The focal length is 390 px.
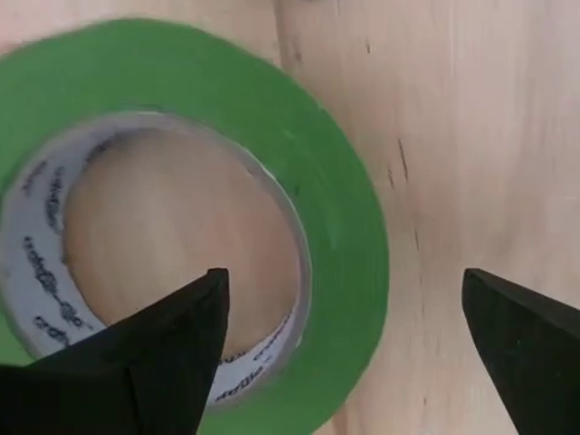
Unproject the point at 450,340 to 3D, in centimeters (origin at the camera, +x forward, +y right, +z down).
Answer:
(12.3, 5.2, 4.0)

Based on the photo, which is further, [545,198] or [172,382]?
[545,198]

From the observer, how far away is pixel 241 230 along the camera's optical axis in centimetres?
12.1

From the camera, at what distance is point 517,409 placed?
79 millimetres

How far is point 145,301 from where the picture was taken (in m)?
0.129

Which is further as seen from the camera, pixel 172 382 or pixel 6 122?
pixel 6 122

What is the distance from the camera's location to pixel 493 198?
4.44 inches

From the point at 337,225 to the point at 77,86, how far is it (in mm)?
67

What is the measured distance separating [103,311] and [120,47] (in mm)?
84

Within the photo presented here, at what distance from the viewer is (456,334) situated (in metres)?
0.123

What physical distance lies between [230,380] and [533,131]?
0.115m

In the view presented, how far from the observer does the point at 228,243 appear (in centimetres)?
12.3

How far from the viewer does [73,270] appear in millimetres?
128

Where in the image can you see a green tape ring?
(342,206)

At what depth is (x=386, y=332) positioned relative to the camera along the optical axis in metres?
0.125

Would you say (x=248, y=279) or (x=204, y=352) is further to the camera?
(x=248, y=279)

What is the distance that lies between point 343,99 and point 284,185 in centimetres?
3.6

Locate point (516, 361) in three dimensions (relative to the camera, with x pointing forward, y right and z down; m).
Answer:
(0.079, 0.048, 0.031)
